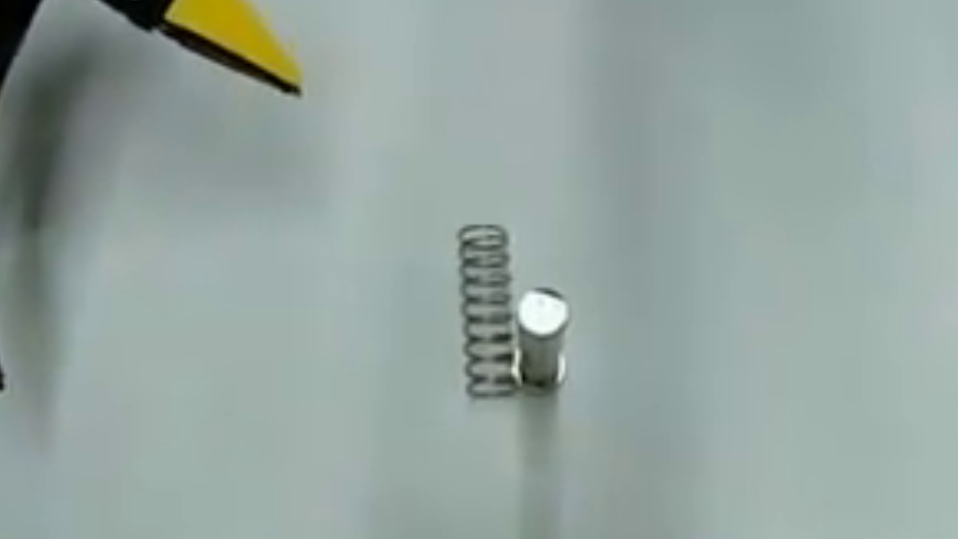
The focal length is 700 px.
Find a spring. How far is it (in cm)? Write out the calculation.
Position in the image: (483, 246)
Opposite edges: (482, 225), (492, 397)
Span in the image = √((492 − 482)² + (397 − 225)²) = 172 px
Physical span ≈ 5.6 cm
Depth = focal length × physical span / span in the image = 700 × 5.6 / 172 = 22.8 cm
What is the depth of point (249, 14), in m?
0.17
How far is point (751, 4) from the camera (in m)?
0.26
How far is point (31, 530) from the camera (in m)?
0.19
